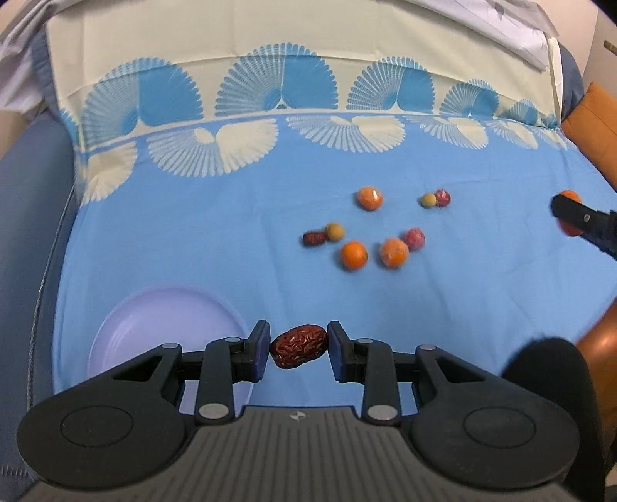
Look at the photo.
What distance is the surface at (410, 373) from the camera at (cm)?
roughly 9.4 cm

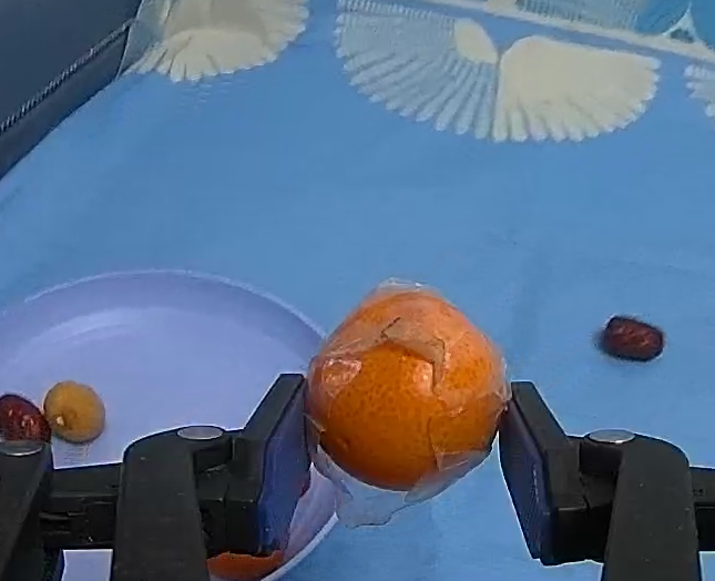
What distance is the surface at (408, 312) from the camera at (cm)?
roughly 13.6 cm

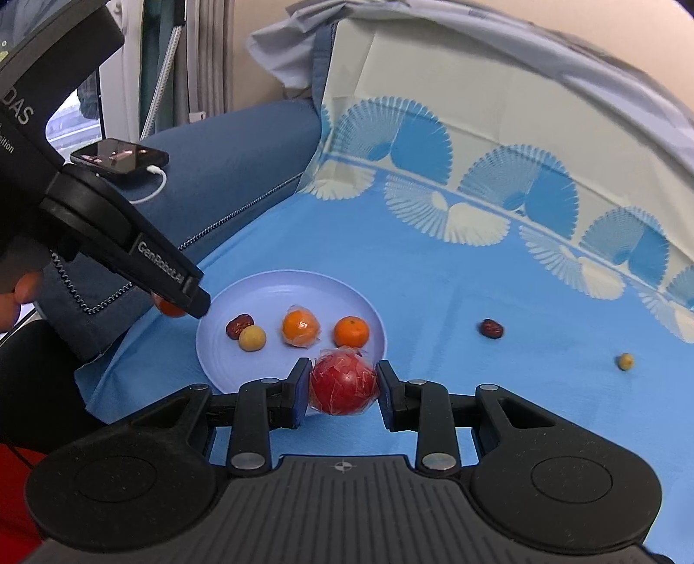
What distance is the surface at (368, 500) from the camera at (cm)?
roughly 4.7 cm

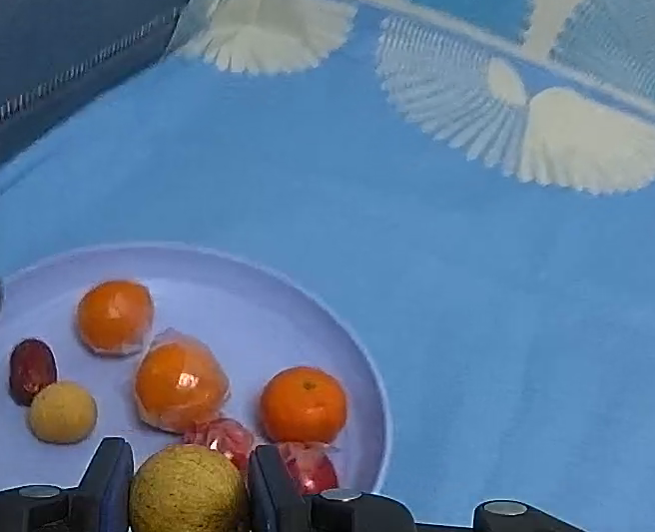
What distance is the surface at (648, 205) from the camera at (cm)?
roughly 54.9 cm

